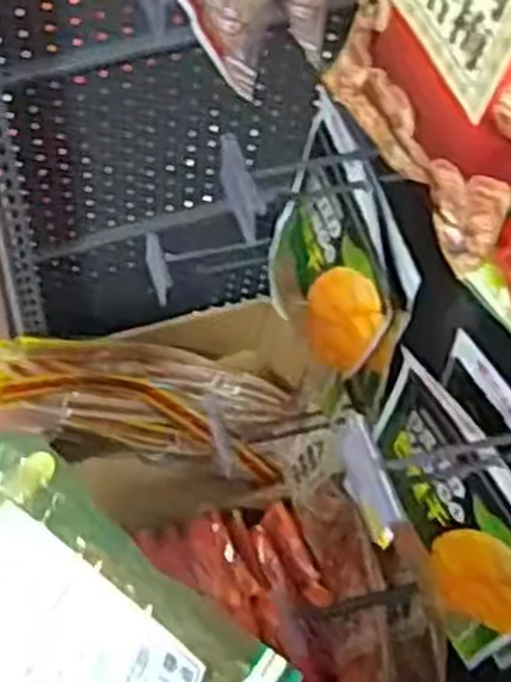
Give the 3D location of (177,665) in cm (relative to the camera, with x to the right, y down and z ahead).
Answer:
(-3.4, 13.9, 40.6)

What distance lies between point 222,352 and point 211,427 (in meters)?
0.102

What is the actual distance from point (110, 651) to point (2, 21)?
0.620 meters

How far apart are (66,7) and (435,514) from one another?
21.07 inches

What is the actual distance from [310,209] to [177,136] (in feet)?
1.211

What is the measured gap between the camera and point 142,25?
0.891m

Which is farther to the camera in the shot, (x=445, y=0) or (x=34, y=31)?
(x=34, y=31)

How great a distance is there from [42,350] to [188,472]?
249 millimetres

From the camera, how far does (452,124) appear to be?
19.36 inches

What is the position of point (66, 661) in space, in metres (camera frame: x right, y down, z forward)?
(-0.075, 0.127, 0.369)

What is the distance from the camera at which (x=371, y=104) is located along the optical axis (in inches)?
22.55

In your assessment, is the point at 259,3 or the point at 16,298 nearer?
the point at 259,3

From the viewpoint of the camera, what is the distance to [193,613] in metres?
0.441

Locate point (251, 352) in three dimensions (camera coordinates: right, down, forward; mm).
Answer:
(-8, 16, 1292)

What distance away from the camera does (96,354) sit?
4.023 feet

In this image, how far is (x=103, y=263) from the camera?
3.910ft

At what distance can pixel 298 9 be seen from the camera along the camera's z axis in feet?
1.993

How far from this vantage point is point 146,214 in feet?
3.758

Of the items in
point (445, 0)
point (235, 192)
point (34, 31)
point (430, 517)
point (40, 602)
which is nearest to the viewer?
point (40, 602)

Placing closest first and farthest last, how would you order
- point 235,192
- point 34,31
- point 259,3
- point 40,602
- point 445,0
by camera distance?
point 40,602 < point 445,0 < point 259,3 < point 34,31 < point 235,192

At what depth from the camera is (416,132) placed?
0.521 meters

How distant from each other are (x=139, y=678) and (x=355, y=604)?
0.515 m

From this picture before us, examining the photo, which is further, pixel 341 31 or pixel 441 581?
pixel 441 581
